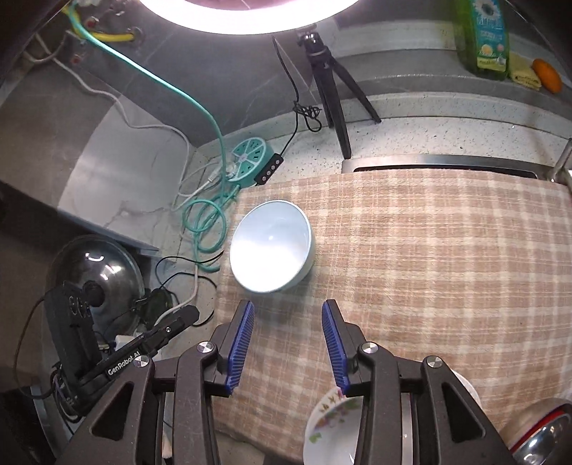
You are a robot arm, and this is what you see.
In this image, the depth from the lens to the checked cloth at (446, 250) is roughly 20 centimetres.
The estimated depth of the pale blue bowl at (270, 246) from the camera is 28 centimetres.
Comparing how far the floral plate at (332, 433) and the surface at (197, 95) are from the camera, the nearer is the floral plate at (332, 433).
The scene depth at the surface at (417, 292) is 21 centimetres.
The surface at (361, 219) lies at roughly 26 centimetres from the camera.
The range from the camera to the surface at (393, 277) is 22 centimetres.
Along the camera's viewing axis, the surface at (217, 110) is 40 centimetres out.
